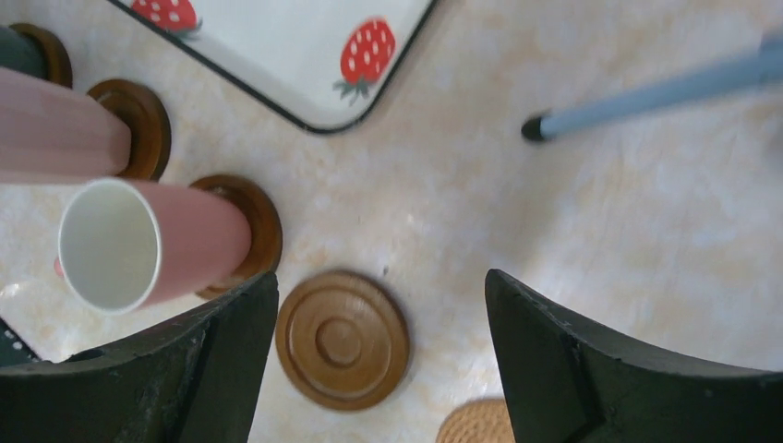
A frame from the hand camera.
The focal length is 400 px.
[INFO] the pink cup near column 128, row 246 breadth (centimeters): 7.4
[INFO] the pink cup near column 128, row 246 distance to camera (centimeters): 27.3
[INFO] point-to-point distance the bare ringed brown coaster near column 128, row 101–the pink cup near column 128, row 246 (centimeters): 16.2
